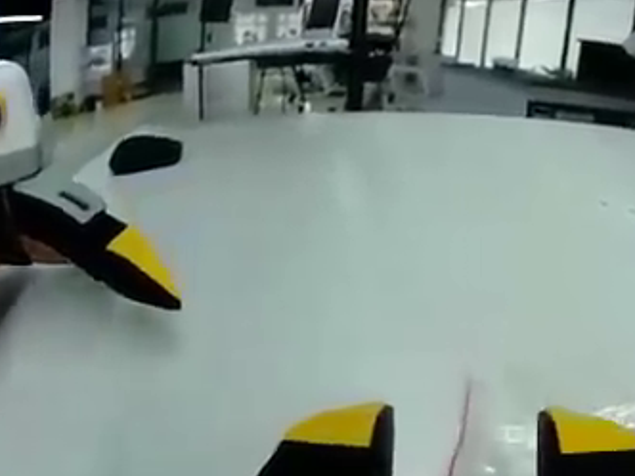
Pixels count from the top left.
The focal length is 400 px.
farther of the spot at [546, 216] and the spot at [446, 117]	spot at [446, 117]
Euclidean distance the spot at [398, 207] to the spot at [546, 366] (meters)	0.202
range to the spot at [398, 207] (meters)	0.340
the spot at [360, 280] / the spot at [475, 325] distance (meters)	0.076
nearest pick (the spot at [360, 280], the spot at [546, 366])	spot at [546, 366]
z offset the spot at [498, 8] from the spot at [475, 325] (meters)	4.005
